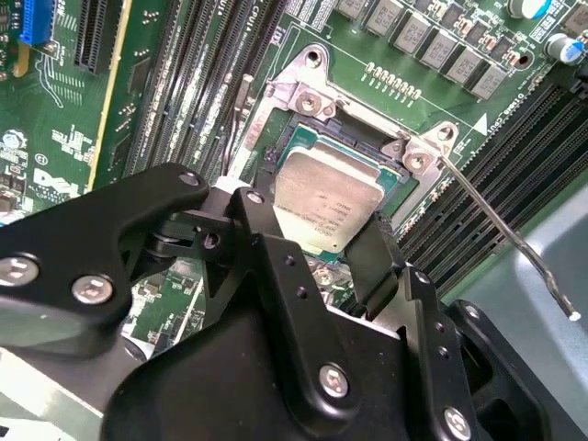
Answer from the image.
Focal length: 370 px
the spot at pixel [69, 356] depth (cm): 6.1
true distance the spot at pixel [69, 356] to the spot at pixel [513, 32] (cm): 14.6
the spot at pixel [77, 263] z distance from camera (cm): 6.5
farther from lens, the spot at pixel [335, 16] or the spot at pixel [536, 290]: spot at pixel [536, 290]
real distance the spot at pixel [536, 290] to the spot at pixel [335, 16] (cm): 13.3
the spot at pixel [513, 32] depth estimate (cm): 11.5
